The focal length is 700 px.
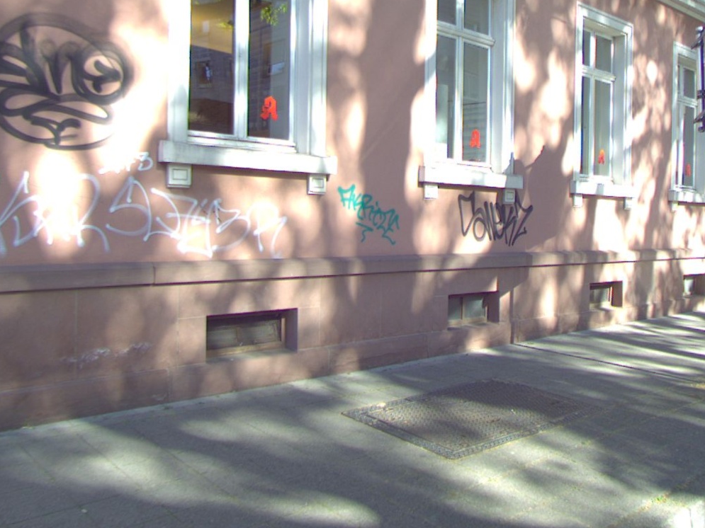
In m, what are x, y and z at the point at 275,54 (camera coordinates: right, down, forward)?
(-0.64, -1.68, 5.79)

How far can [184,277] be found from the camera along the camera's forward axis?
4660 millimetres

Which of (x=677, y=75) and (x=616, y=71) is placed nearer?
(x=616, y=71)

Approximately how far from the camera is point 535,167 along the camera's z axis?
7.38 metres

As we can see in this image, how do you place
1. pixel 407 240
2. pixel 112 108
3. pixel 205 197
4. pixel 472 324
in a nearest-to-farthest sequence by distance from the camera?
pixel 112 108
pixel 205 197
pixel 407 240
pixel 472 324

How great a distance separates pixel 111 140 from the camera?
4350 mm

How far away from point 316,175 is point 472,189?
1.91 metres

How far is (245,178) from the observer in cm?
502

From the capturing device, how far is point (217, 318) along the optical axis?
5086 millimetres

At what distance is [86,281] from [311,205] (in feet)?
6.07

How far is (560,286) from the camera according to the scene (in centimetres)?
768

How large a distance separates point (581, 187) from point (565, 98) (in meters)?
0.97

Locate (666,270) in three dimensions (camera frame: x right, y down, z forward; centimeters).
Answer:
(415, 8, 931)

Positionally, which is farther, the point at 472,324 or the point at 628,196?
the point at 628,196

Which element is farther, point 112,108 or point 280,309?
point 280,309

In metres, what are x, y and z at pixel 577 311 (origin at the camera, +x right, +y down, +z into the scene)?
(2.49, 0.50, 7.83)

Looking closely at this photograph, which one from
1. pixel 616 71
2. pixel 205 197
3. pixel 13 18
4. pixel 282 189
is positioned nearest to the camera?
pixel 13 18

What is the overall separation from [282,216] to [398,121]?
4.78ft

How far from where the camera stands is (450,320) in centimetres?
653

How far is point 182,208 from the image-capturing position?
472cm

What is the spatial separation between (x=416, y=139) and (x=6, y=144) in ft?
11.1

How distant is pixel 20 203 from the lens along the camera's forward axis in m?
4.04

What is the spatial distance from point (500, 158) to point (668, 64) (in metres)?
3.78
